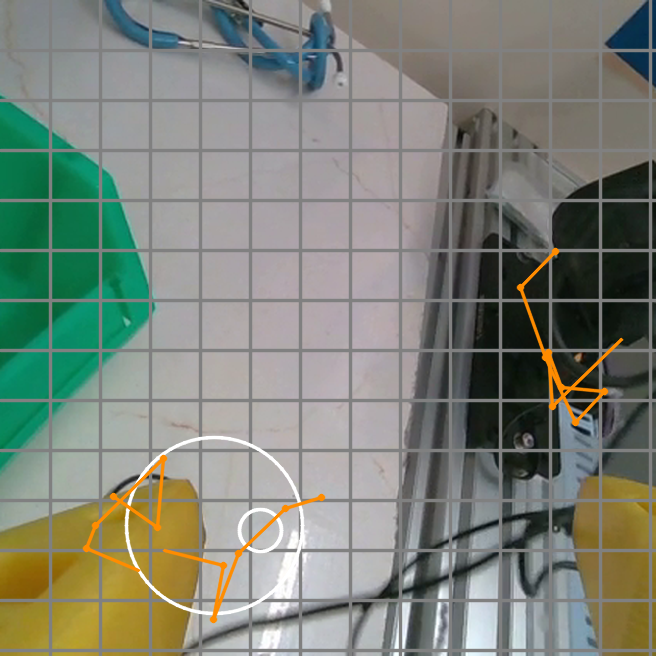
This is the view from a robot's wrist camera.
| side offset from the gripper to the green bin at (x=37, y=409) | 11.9 cm to the left. |
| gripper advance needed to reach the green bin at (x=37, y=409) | 9.9 cm. |
